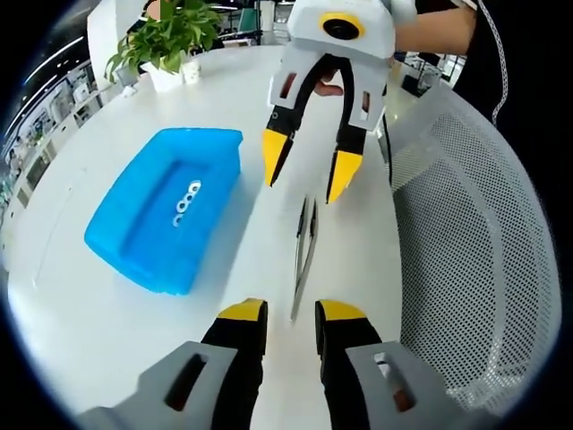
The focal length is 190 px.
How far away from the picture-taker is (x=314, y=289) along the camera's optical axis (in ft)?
0.49

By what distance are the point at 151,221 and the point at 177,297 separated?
0.09 metres

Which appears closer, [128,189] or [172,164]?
[128,189]

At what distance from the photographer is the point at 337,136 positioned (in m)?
0.14

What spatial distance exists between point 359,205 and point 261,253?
0.12 metres

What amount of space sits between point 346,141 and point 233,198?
12.7 cm

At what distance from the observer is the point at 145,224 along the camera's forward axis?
0.16 m

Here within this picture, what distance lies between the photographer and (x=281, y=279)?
0.15 meters

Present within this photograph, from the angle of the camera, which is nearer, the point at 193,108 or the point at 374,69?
the point at 374,69

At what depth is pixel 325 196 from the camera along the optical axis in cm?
20.5

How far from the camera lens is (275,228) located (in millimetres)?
179

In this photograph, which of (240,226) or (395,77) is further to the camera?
(395,77)

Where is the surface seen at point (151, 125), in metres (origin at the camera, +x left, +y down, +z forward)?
(0.291, -0.190, 0.284)

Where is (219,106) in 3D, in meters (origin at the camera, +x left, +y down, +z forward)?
(0.145, -0.225, 0.321)

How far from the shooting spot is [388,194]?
0.22 metres

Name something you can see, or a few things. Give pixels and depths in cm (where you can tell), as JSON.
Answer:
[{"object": "tweezers", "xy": [299, 246], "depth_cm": 17.1}, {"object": "mesh chair", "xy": [466, 225]}]

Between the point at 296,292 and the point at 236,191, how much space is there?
0.404 feet

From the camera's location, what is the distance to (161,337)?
0.11 metres
